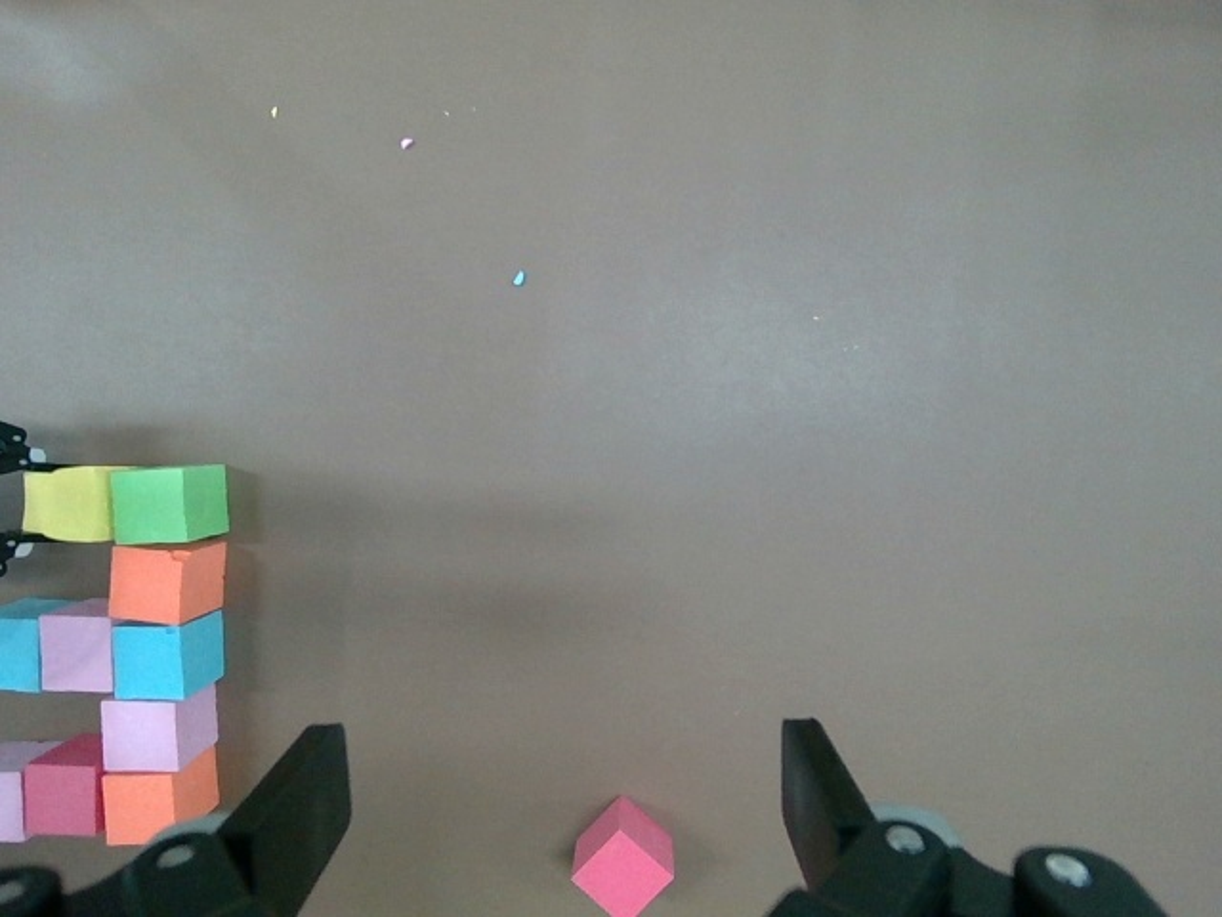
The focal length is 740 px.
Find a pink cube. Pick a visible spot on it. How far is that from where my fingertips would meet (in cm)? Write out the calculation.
Where the fingertips would meet: pixel (566, 730), depth ~ 16.4 cm
Pink cube: pixel (73, 635), depth ~ 59.9 cm
Forward = object depth - fingertip depth = 59.9 - 16.4 = 43.5 cm
Right of the fingertips ~ -43.3 cm
Down from the fingertips ~ 8.3 cm
Straight-line distance = sqrt(forward**2 + right**2 + down**2) = sqrt(43.5**2 + (-43.3)**2 + 8.3**2) = 61.9 cm
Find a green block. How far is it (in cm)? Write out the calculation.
Location: (163, 505)
Opposite edges: (168, 469), (171, 543)
Apparent size = sqrt((171 - 168)**2 + (543 - 469)**2) = 74 px
Actual size ~ 6.0 cm
Depth = focal length * actual size / apparent size = 740 * 6.0 / 74 = 60.0 cm
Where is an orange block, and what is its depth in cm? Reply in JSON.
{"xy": [146, 803], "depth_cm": 60.0}
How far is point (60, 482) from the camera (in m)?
0.580
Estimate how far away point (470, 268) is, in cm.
62.2
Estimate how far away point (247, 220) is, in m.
0.627
